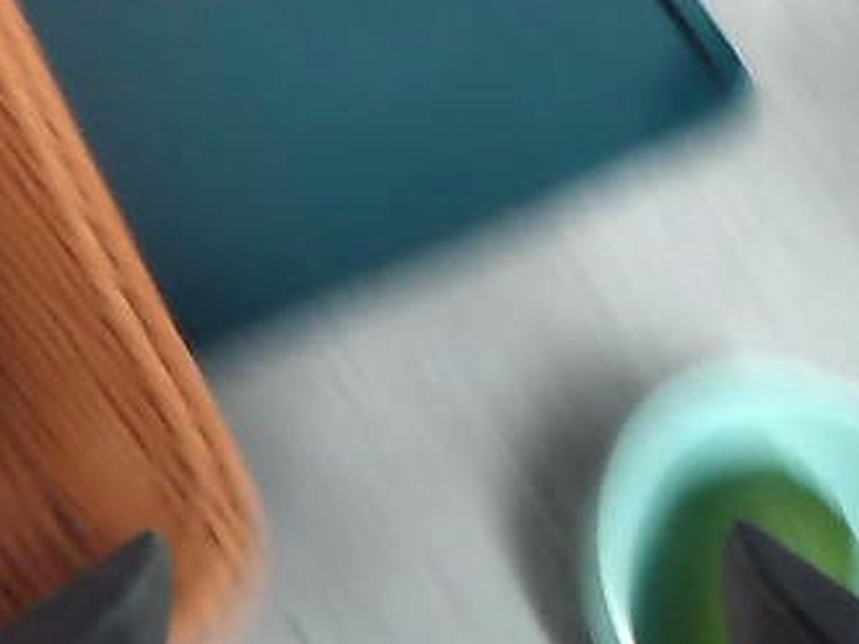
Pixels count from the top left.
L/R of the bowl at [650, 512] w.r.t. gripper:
Right.
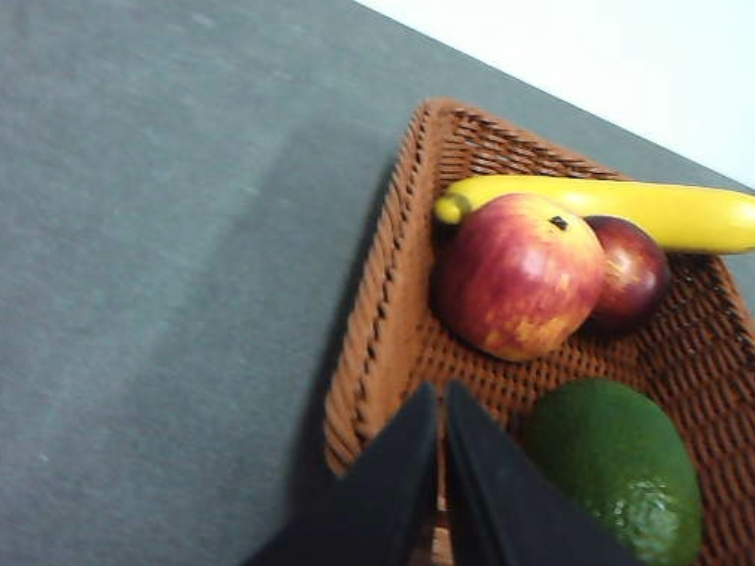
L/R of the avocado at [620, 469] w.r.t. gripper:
Right.
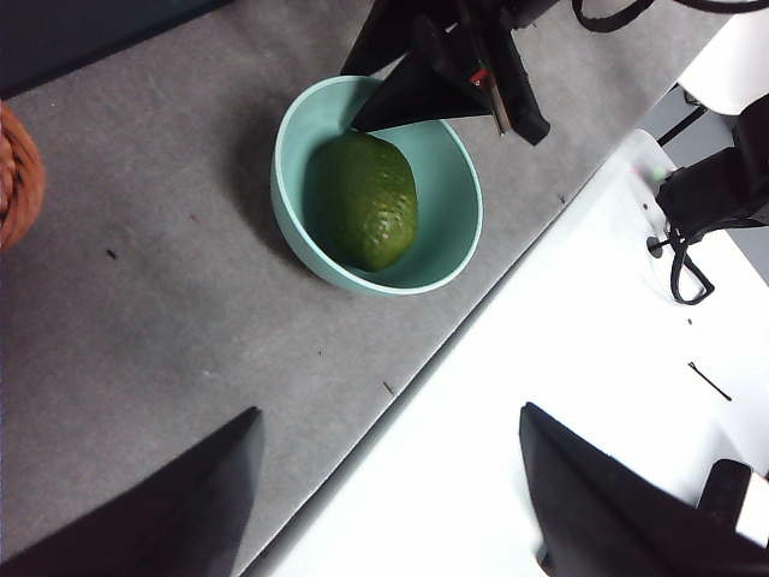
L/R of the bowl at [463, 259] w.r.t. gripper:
Right.
